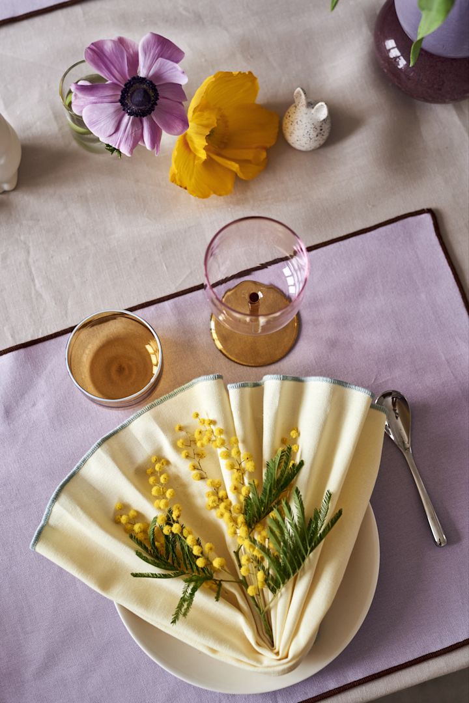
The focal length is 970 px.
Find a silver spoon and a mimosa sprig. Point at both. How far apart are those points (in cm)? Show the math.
Silver spoon: pixel (404, 444), depth ≈ 84.3 cm
Mimosa sprig: pixel (241, 516), depth ≈ 76.2 cm
Offset across the image ≈ 15.0 cm
Depth offset = 84.3 - 76.2 = 8.1 cm
Straight-line distance = sqrt(offset across the image^2 + depth offset^2) = sqrt(15.0^2 + 8.1^2) = 17.0 cm
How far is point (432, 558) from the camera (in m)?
0.84
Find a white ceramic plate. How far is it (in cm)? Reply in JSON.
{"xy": [311, 662], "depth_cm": 77.4}
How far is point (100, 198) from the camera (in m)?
0.90
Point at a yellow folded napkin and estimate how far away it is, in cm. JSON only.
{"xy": [259, 434], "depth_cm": 79.8}
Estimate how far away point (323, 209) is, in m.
0.90
